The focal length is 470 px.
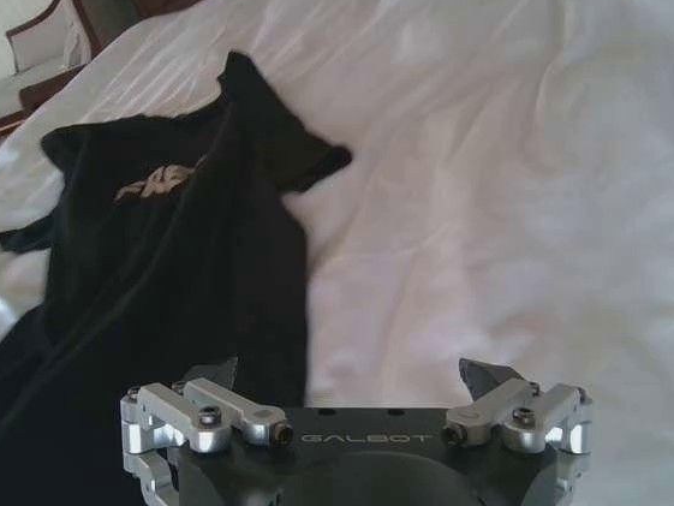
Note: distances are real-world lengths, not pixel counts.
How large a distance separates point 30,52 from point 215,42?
317.8 centimetres

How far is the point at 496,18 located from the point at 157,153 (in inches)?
19.50

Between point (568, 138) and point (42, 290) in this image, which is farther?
point (42, 290)

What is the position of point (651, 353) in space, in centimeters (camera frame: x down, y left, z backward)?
(5.7, -17.8, -26.6)

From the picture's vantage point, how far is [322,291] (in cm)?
36.9

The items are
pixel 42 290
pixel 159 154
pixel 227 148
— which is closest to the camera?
pixel 42 290

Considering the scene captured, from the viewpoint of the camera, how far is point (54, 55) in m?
3.33

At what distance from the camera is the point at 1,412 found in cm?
38.9

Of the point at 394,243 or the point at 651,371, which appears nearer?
the point at 651,371

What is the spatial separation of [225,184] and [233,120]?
4.51 inches

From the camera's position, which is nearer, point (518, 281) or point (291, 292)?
point (518, 281)

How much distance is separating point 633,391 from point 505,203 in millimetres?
164

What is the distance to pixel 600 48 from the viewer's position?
0.48 meters

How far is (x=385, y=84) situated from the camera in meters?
0.61

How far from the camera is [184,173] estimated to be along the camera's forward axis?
23.61 inches

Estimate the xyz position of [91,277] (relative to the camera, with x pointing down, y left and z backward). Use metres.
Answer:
(0.025, 0.254, -0.479)

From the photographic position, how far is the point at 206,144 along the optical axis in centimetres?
63.9

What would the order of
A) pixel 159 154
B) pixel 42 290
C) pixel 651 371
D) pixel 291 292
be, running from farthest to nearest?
pixel 159 154
pixel 42 290
pixel 291 292
pixel 651 371

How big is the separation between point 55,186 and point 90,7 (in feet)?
8.29

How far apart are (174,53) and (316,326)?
0.97 m

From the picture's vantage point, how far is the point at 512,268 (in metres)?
0.33

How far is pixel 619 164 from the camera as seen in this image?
14.23 inches

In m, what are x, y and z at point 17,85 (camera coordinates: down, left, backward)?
(-1.105, 2.112, -3.052)
